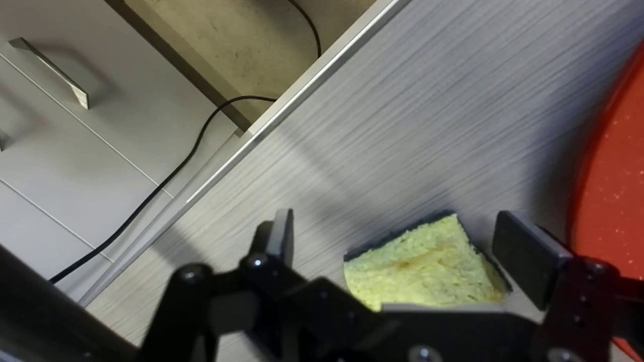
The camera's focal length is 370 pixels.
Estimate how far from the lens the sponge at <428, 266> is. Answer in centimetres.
17.1 cm
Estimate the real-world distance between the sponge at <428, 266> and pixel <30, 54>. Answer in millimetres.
920 mm
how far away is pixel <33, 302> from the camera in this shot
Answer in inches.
5.8 in
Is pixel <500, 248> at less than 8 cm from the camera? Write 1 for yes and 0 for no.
0
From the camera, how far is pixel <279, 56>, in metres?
1.153 m
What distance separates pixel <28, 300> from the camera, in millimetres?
148 mm
